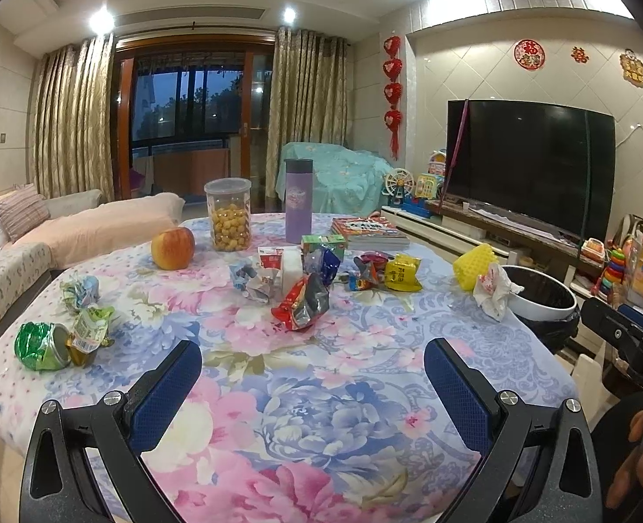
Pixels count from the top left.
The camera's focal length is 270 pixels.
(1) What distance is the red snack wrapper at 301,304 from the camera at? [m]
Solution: 0.298
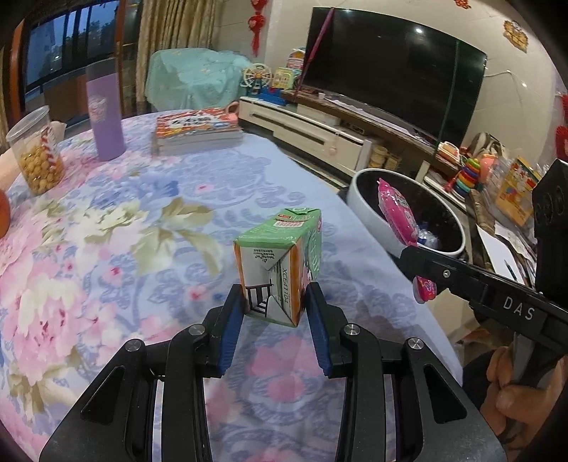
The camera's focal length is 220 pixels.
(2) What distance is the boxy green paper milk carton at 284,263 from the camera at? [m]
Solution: 0.099
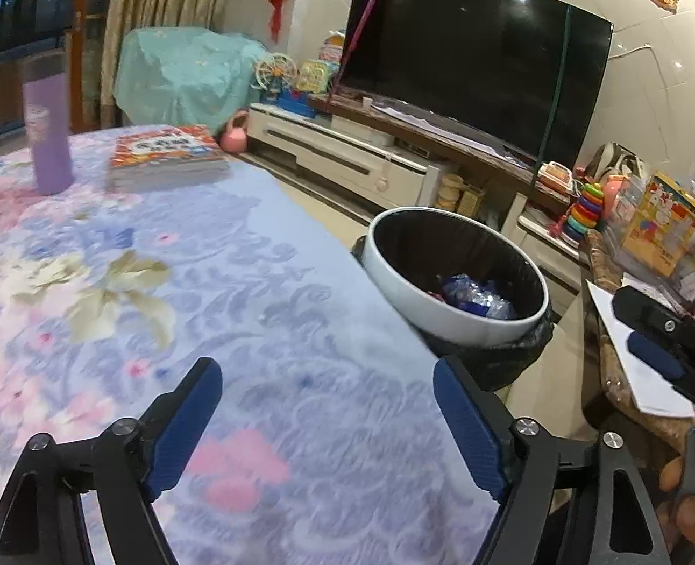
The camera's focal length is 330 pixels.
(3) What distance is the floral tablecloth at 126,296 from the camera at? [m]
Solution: 0.215
